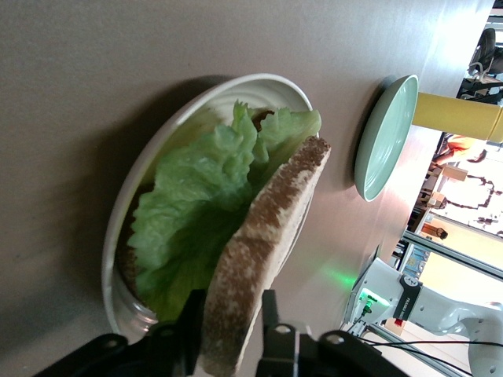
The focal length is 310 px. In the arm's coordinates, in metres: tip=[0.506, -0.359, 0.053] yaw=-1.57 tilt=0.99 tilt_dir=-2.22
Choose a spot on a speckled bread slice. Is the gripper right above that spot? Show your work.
Speckled bread slice: at (255, 253)
Going straight down, the gripper lands at: (163, 254)
Offset right in the picture: about -0.004 m
Offset up in the picture: about 0.058 m
Picture right, in the arm's axes = (cos(yaw), sin(yaw)) = (cos(-1.57), sin(-1.57)) = (0.001, -1.000)
Picture up, in the arm's axes = (-sin(yaw), cos(yaw)) = (1.000, 0.001)
Move = offset right * picture right + offset up * picture up = -0.004 * (0.001, -1.000) + 0.058 * (1.000, 0.001) = (0.058, 0.004) m
Target = tip + move = (0.506, -0.359) + (0.058, 0.004) = (0.564, -0.355) m
Length of the move = sqrt(0.058^2 + 0.004^2) = 0.058 m
Lined up (within 0.02 m)? 0.058 >= 0.02, so no
